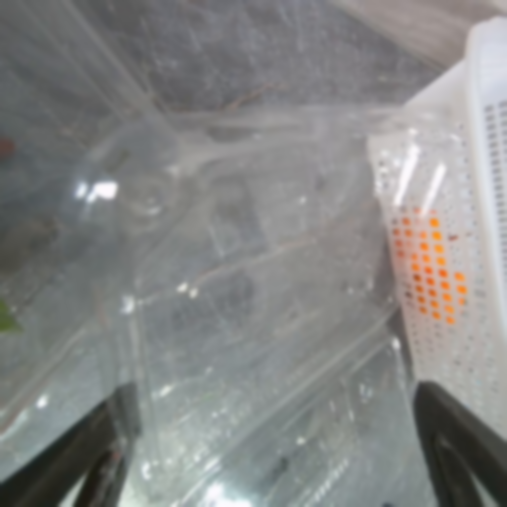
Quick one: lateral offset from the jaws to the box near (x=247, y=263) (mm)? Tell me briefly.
That's 21 millimeters to the left.
